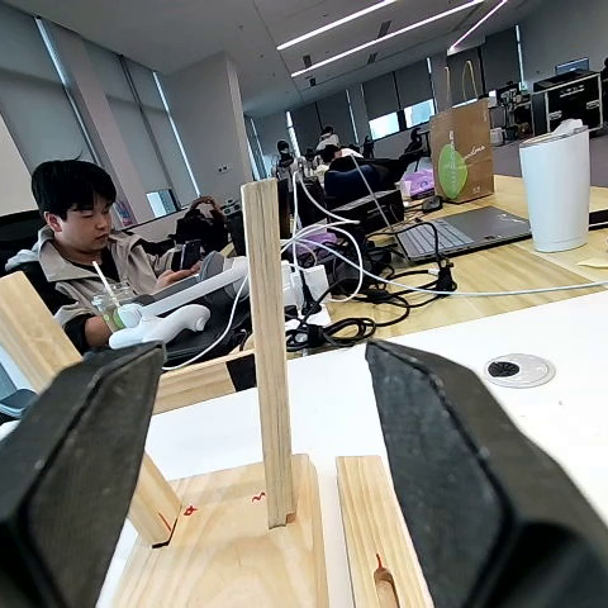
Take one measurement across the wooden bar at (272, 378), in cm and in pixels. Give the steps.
Actual span ≈ 21.5 cm
Edges: (258, 181), (283, 525)
Span in the image = √((283 - 258)² + (525 - 181)²) = 345 px
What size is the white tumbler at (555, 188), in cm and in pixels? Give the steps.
Actual span ≈ 17.5 cm
Edges: (553, 132), (558, 250)
Span in the image = √((558 - 553)² + (250 - 132)²) = 118 px
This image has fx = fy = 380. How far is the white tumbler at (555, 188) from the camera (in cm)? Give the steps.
Depth = focal length × actual span / span in the image = 380 × 17.5 / 118 = 56.4 cm
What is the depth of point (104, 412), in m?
0.070
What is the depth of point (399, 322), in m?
0.561
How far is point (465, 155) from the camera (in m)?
1.133
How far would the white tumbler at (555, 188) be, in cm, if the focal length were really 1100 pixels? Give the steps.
Depth = focal length × actual span / span in the image = 1100 × 17.5 / 118 = 163.1 cm
